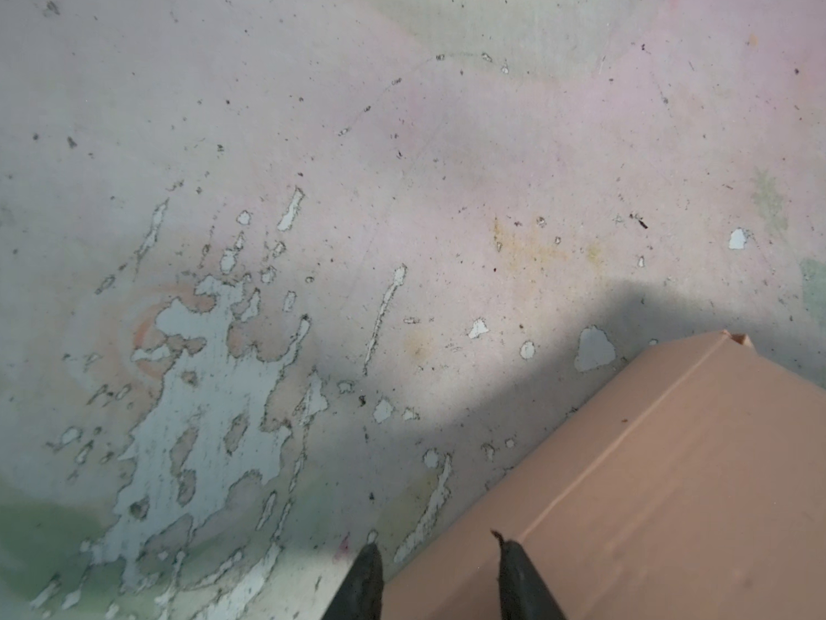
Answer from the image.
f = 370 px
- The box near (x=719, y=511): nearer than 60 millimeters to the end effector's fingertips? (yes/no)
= no
